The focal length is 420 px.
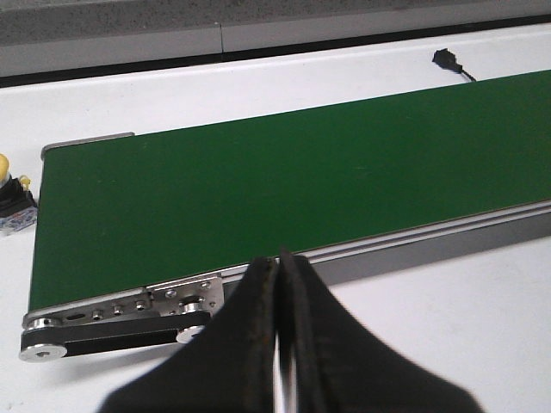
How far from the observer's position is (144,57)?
547 millimetres

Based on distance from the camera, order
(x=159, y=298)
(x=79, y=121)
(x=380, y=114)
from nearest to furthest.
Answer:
(x=159, y=298) → (x=380, y=114) → (x=79, y=121)

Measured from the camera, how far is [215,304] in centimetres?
32.8

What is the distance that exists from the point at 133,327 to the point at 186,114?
11.09 inches

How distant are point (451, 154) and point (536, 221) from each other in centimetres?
10.5

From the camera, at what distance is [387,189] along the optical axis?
351 millimetres

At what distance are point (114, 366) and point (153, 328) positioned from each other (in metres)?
0.06

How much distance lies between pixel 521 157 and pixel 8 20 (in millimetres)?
539

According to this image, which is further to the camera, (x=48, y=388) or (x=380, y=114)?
(x=380, y=114)

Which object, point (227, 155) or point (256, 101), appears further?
point (256, 101)

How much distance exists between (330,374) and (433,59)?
0.59 metres

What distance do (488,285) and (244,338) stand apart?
1.186 ft

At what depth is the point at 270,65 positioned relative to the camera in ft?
1.86

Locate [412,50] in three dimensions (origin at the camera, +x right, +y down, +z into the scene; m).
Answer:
(0.191, -0.192, 0.593)

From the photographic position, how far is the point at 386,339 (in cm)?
34.5

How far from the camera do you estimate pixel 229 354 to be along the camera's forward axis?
0.07 meters

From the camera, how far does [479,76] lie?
56.1 centimetres

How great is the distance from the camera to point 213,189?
34.8 cm

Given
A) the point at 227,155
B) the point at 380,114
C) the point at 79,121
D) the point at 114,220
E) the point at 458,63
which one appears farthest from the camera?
the point at 458,63

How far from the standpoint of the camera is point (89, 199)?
0.34m

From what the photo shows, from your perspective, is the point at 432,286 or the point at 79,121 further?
the point at 79,121

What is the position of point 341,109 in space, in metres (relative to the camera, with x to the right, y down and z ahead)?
(0.063, -0.075, 0.410)

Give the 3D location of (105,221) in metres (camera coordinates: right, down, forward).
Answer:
(-0.132, 0.026, 0.327)
